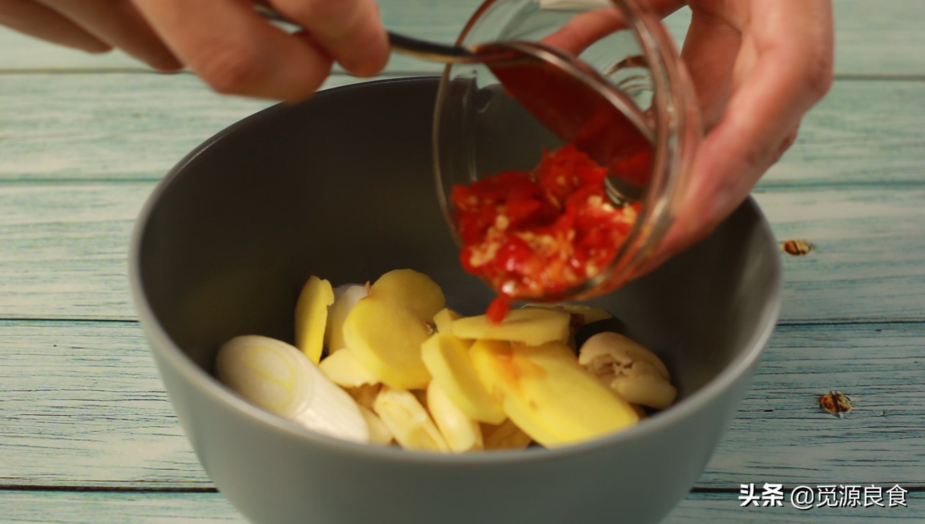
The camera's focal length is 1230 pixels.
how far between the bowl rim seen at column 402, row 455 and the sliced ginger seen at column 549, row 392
0.068 m

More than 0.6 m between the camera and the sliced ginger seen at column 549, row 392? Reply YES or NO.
NO

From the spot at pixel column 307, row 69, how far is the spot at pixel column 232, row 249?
0.093 m

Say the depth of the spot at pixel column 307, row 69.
0.308 m

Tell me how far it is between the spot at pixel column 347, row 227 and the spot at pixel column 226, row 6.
0.140 m

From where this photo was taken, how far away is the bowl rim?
0.281 m

